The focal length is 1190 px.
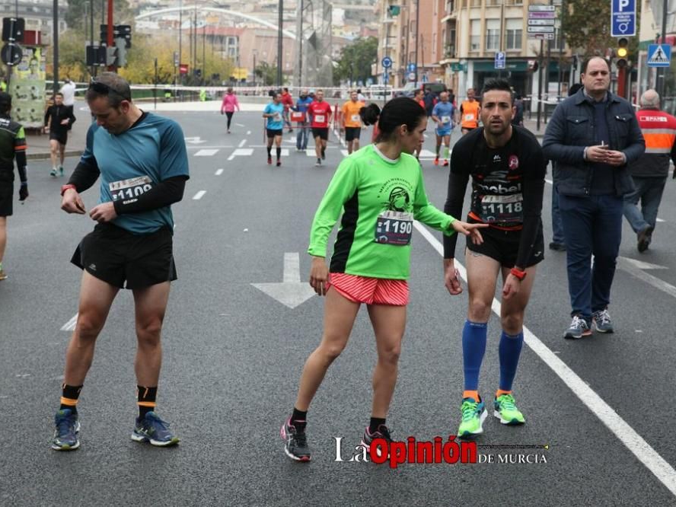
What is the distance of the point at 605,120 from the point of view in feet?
27.1

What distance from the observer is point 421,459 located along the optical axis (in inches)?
218

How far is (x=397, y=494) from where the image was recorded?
5.04 meters

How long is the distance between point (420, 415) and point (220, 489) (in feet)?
5.13

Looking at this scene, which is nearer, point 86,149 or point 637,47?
point 86,149

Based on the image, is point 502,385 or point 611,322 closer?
point 502,385

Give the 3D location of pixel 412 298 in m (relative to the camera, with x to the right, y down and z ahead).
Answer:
(0.65, 0.39, 10.29)

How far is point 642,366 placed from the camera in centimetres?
764

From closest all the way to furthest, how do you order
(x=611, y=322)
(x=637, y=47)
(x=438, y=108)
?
(x=611, y=322) < (x=438, y=108) < (x=637, y=47)

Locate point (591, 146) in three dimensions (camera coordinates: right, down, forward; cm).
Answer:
(175, -74, 826)

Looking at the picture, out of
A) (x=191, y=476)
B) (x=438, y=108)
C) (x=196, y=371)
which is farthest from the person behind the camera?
(x=438, y=108)

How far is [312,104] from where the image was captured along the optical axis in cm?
2950

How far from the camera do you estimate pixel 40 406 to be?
6.49m

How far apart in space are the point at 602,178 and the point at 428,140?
35151mm

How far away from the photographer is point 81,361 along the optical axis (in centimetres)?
573

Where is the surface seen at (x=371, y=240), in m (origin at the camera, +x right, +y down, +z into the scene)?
(0.15, -0.06, 5.45)

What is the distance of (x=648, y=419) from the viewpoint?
632 cm

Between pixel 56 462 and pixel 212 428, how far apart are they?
2.91 feet

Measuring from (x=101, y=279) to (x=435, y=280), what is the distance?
20.0 ft

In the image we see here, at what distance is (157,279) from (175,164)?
0.56 meters

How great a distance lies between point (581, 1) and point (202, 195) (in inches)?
2058

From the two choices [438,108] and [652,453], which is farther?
[438,108]

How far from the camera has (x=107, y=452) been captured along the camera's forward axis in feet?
18.4
